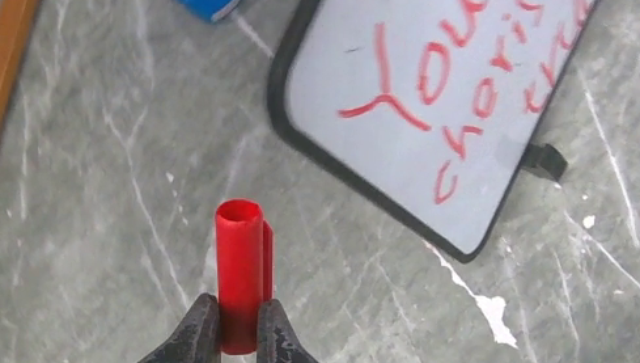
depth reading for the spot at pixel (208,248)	355 millimetres.
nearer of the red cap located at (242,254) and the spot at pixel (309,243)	The red cap located at (242,254).
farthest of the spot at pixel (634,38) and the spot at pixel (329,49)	The spot at pixel (634,38).
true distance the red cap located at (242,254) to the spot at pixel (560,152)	294 millimetres.
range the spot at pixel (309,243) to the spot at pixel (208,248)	64 millimetres.
